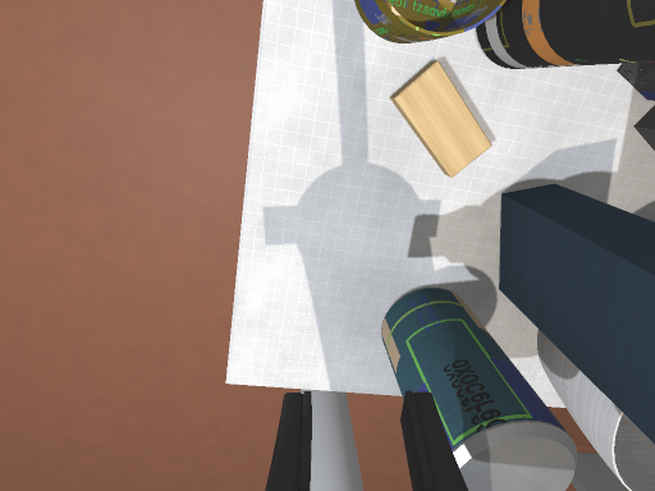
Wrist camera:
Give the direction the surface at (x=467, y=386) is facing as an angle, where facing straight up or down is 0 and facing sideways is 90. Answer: 90°
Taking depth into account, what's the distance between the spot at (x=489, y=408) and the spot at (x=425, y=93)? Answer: 0.159 m
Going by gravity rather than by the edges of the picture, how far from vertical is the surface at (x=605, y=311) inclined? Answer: 0°
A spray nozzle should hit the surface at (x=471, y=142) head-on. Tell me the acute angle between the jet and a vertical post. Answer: 0°
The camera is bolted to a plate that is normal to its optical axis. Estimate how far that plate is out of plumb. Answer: 66°
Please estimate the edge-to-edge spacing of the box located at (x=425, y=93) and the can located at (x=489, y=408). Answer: 0.079 m
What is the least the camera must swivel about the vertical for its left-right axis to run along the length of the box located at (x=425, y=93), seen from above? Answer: 50°
